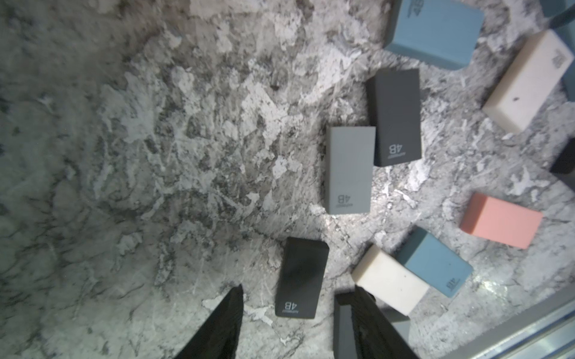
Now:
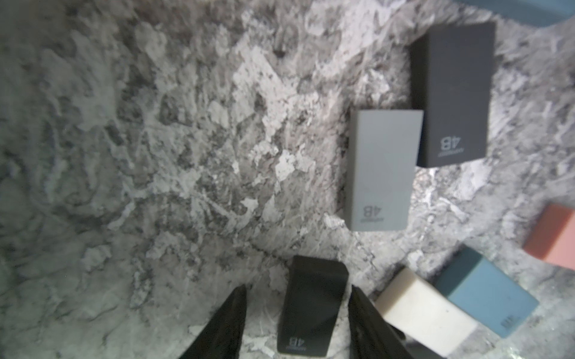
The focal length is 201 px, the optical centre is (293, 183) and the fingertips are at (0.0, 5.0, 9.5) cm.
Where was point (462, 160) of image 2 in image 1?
[405, 161]
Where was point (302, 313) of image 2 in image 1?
[294, 281]
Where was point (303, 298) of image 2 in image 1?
[295, 272]
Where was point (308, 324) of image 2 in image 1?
[300, 293]
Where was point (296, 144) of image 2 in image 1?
[287, 151]
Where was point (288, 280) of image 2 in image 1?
[283, 257]
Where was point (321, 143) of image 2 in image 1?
[306, 150]
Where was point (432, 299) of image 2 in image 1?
[393, 267]
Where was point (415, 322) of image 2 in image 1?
[382, 287]
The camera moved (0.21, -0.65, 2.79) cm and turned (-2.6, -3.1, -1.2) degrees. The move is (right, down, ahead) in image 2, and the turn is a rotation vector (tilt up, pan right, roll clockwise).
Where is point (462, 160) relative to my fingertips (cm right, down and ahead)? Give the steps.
Same point in image 1: (405, 161)
Lens distortion: small
Corrected for the turn = (405, 161) rotated by (2.6, 3.1, 1.2) degrees = (421, 153)
Shift in x = 421 - 462 = -41 px
Pixels from centre = 421 - 293 = 128 px
Depth = (focal length * move right - pixels from centre * move ahead) / shift = (201 * 0.21 - 128 * 2.79) / (-41) = (42.21 - 357.12) / (-41) = -314.91 / (-41) = 7.7 cm
Right of the camera = (x - centre x) * depth / focal length = (462 - 293) * 7.7 / 201 = 6.5 cm
Down from the camera = (y - centre y) * depth / focal length = (160 - 183) * 7.7 / 201 = -0.9 cm
Offset = (right, down, depth) - fingertips = (6.5, -0.9, 7.7) - (0.0, 5.0, 9.5) = (6.5, -5.9, -1.8) cm
Would the fingertips close on that exact spot? no
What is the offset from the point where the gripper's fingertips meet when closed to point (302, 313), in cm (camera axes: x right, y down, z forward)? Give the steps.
Same point in image 1: (294, 281)
Lens distortion: small
Corrected for the turn = (294, 281) rotated by (2.6, 3.1, 1.2) degrees = (303, 270)
Shift in y = 270 - 313 = -43 px
Pixels from centre = 270 - 183 = 87 px
Depth = (focal length * move down - pixels from centre * move ahead) / shift = (201 * (-0.65) - 87 * 2.79) / (-43) = (-130.65 - 242.73) / (-43) = -373.38 / (-43) = 8.7 cm
Right of the camera ~ 0.3 cm
Down from the camera ~ 5.3 cm
Offset = (right, down, depth) - fingertips = (0.3, 5.3, 8.7) - (0.0, 5.0, 9.5) = (0.3, 0.3, -0.8) cm
Would the fingertips close on that exact spot? yes
